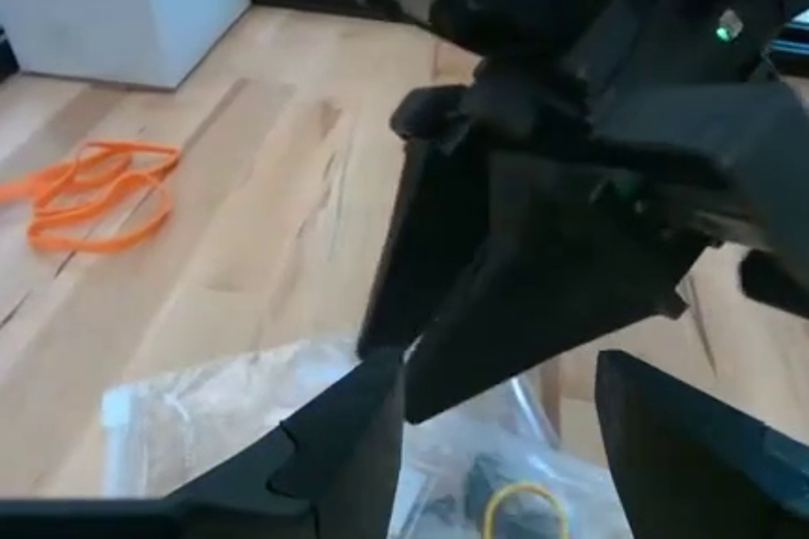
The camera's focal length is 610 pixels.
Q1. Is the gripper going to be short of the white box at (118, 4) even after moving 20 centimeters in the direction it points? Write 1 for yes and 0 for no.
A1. 1

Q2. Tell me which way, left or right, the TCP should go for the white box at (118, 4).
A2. Left, as far as I can tell.

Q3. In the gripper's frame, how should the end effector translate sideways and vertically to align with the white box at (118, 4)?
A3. It's 20.7 centimeters left and 8.5 centimeters up in the gripper's frame.

